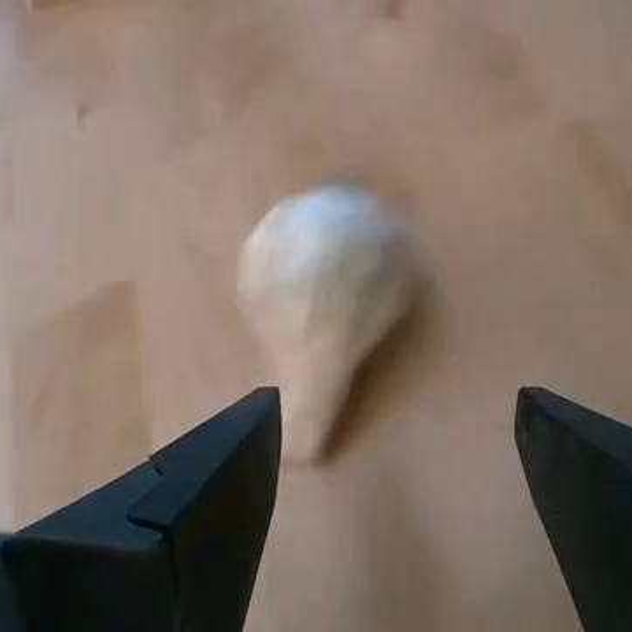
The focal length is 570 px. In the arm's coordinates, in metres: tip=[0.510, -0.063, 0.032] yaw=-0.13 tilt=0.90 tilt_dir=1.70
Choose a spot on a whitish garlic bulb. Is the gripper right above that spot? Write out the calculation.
Whitish garlic bulb: pixel (322, 288)
Going straight down, the gripper lands at: (436, 460)
Offset right in the image ~ -0.016 m
Offset up in the image ~ 0.031 m
Image right, in the arm's axes = (cos(yaw), sin(yaw)) = (cos(-0.13), sin(-0.13)) = (0.992, -0.130)
Image up, in the arm's axes = (-sin(yaw), cos(yaw)) = (0.130, 0.992)
Move = offset right * image right + offset up * image up = -0.016 * (0.992, -0.130) + 0.031 * (0.130, 0.992) = (-0.012, 0.033) m
Goal = tip + move = (0.510, -0.063) + (-0.012, 0.033) = (0.498, -0.030) m
Length of the move = sqrt((-0.012)**2 + 0.033**2) = 0.035 m
Lined up (within 0.02 m)? 0.035 >= 0.02, so no
